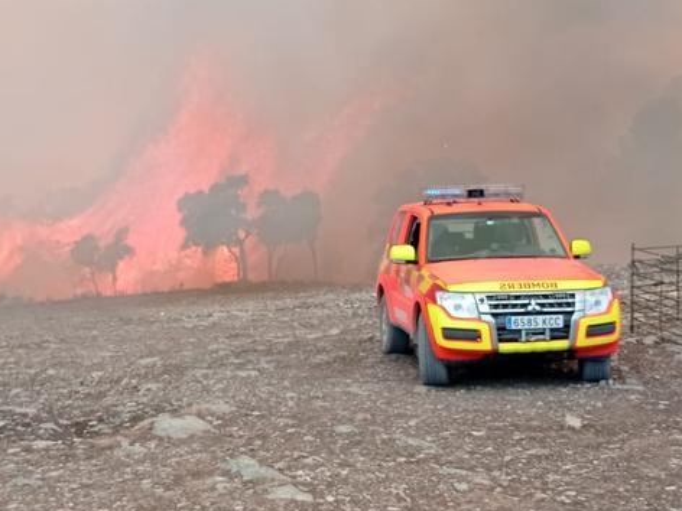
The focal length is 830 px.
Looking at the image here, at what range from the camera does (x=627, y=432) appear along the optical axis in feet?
25.8

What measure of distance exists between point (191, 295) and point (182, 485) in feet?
77.9

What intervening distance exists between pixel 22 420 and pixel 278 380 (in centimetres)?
324

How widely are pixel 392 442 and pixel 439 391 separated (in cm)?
223

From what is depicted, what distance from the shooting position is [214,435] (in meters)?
7.87

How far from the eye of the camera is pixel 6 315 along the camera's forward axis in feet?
81.3

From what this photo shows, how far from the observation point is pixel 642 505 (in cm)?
592

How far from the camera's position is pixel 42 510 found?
5847 millimetres

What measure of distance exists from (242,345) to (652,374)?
634cm

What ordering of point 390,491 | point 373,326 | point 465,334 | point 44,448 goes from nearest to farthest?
point 390,491 → point 44,448 → point 465,334 → point 373,326

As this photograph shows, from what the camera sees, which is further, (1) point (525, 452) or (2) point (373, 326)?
(2) point (373, 326)

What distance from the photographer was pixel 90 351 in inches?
539

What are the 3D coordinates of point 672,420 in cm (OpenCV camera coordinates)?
(319, 161, 829)

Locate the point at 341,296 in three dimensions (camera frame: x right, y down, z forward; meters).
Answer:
(0.00, 1.20, 24.07)

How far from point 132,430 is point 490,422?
3.57 meters

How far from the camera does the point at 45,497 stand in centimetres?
614

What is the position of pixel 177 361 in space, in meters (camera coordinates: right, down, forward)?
(-2.48, 1.61, 12.29)

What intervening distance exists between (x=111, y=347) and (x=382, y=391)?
633 centimetres

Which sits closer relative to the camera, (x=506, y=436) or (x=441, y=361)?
(x=506, y=436)

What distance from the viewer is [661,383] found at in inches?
395

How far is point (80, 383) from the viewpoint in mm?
10743

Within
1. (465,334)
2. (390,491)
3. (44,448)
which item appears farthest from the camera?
(465,334)

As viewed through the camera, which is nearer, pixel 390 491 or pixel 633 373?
pixel 390 491
